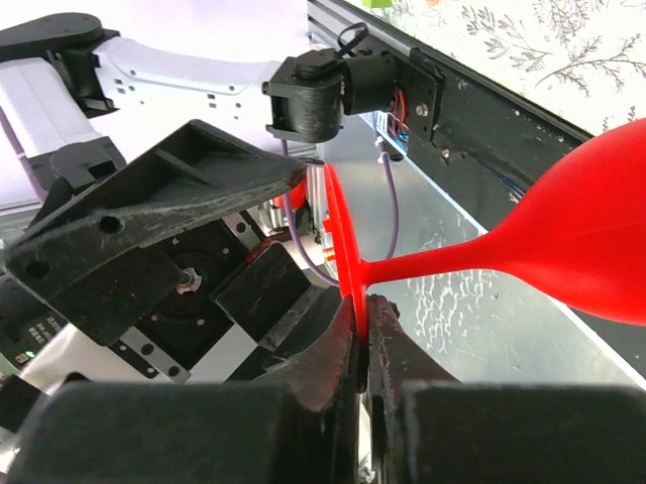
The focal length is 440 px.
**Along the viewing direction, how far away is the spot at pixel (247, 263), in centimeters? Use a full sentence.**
The spot at pixel (247, 263) appears at a camera distance of 25.5 centimeters.

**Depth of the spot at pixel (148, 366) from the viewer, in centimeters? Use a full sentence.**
Measured from the camera, the spot at pixel (148, 366) is 23.7 centimeters away.

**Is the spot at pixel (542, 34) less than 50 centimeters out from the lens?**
Yes.

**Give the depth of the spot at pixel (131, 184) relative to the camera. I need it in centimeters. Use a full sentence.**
The spot at pixel (131, 184) appears at a camera distance of 20.2 centimeters.

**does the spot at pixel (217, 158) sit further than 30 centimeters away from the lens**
No.

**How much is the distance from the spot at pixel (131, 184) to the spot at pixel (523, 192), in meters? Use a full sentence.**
Measured in 3D, the distance from the spot at pixel (131, 184) to the spot at pixel (523, 192) is 0.298 meters.

